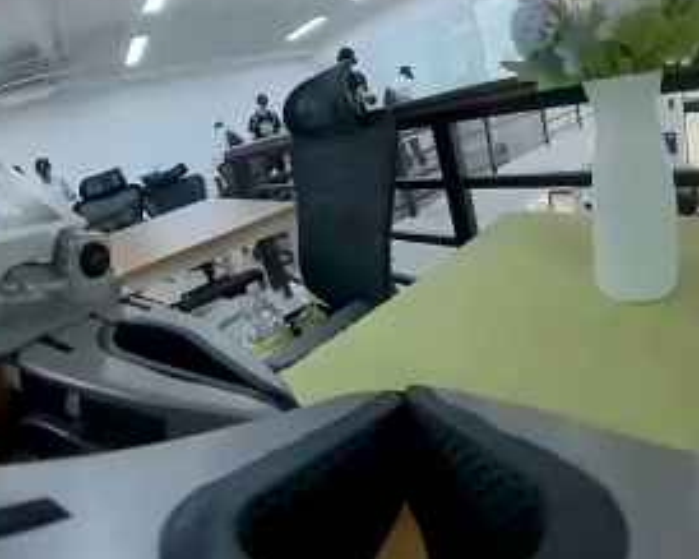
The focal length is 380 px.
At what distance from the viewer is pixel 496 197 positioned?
0.99 metres

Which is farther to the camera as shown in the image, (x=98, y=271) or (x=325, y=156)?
(x=325, y=156)

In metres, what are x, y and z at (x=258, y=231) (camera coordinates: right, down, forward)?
(-0.319, -0.163, 1.348)

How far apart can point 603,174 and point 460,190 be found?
2.185ft

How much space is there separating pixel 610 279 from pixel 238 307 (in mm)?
944

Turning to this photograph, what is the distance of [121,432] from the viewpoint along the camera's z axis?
0.13 meters

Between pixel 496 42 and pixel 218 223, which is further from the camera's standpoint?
pixel 496 42

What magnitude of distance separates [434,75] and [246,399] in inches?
226.37

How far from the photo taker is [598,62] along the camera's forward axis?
25.7 centimetres

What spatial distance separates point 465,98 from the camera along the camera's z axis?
0.78m

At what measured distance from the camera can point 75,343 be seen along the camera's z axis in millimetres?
143

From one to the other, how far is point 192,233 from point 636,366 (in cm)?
142.0

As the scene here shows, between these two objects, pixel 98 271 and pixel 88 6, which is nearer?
pixel 98 271

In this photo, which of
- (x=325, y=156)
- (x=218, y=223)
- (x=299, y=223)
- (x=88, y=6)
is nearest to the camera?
(x=325, y=156)

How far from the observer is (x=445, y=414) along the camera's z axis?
0.10 m

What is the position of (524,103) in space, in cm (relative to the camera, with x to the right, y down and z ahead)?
(36.1, -36.0, 68.9)

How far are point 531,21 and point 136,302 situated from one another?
34.7cm

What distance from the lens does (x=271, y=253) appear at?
84.80 inches

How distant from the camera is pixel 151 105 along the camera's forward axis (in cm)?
458.3

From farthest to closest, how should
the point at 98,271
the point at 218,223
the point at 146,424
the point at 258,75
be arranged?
the point at 258,75 → the point at 218,223 → the point at 98,271 → the point at 146,424

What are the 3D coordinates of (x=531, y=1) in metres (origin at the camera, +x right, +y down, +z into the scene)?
(0.146, -0.225, 0.239)

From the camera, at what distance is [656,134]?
27.6 centimetres

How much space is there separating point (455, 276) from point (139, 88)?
5472 millimetres
